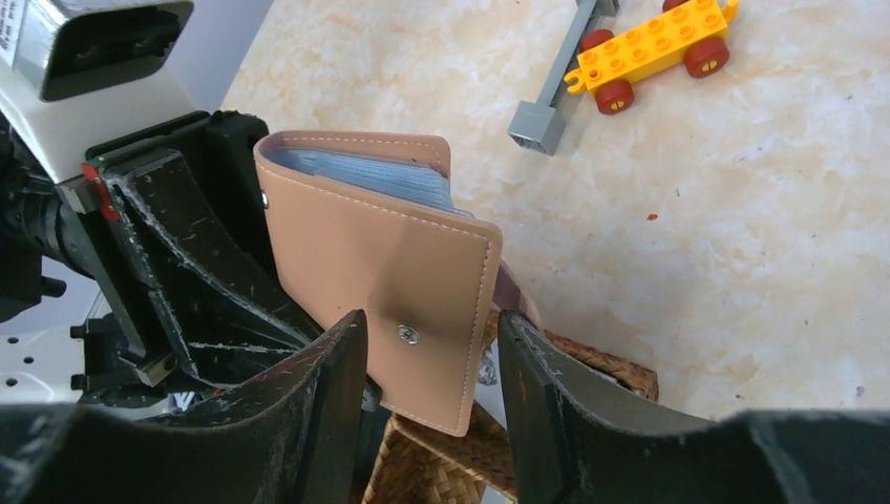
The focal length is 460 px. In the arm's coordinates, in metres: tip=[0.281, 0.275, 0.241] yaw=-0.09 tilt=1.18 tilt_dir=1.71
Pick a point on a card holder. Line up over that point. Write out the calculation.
Card holder: pixel (390, 256)
Spot straight below the gripper: (433, 317)
Gap right in the image ~ -0.002 m
Gap up in the image ~ 0.017 m
Image right, in the arm's axes = (cos(yaw), sin(yaw)) = (cos(-0.09), sin(-0.09)) = (0.996, -0.090)
Image up, in the arm's axes = (-sin(yaw), cos(yaw)) = (0.090, 0.996)
Move = gap right * image right + gap up * image up = -0.002 * (0.996, -0.090) + 0.017 * (0.090, 0.996) = (0.000, 0.017) m
Goal = tip + move = (0.281, 0.275) + (0.000, 0.017) = (0.281, 0.292) m
Distance to move = sqrt(0.000**2 + 0.017**2) = 0.017 m
Already lined up (within 0.02 m)? 0.017 < 0.02, so yes
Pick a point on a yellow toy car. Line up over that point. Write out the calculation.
Yellow toy car: pixel (681, 37)
Spot straight below the gripper: (433, 317)
Gap right in the image ~ 0.092 m
Gap up in the image ~ 0.207 m
Image right, in the arm's axes = (cos(yaw), sin(yaw)) = (cos(-0.09), sin(-0.09)) = (0.996, -0.090)
Image up, in the arm's axes = (-sin(yaw), cos(yaw)) = (0.090, 0.996)
Move = gap right * image right + gap up * image up = 0.092 * (0.996, -0.090) + 0.207 * (0.090, 0.996) = (0.110, 0.198) m
Goal = tip + move = (0.281, 0.275) + (0.110, 0.198) = (0.391, 0.473) m
Distance to move = sqrt(0.110**2 + 0.198**2) = 0.227 m
Already lined up (within 0.02 m)? 0.227 >= 0.02, so no
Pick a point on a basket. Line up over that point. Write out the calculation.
Basket: pixel (446, 480)
Spot straight below the gripper: (433, 317)
Gap right in the image ~ -0.121 m, after correcting for the viewing angle (in raw pixels, the point is right of the landing spot)
Gap up in the image ~ -0.105 m
Image right, in the arm's axes = (cos(yaw), sin(yaw)) = (cos(-0.09), sin(-0.09)) = (0.996, -0.090)
Image up, in the arm's axes = (-sin(yaw), cos(yaw)) = (0.090, 0.996)
Move = gap right * image right + gap up * image up = -0.121 * (0.996, -0.090) + (-0.105) * (0.090, 0.996) = (-0.130, -0.094) m
Goal = tip + move = (0.281, 0.275) + (-0.130, -0.094) = (0.151, 0.181) m
Distance to move = sqrt((-0.130)**2 + (-0.094)**2) = 0.160 m
Already lined up (within 0.02 m)? 0.160 >= 0.02, so no
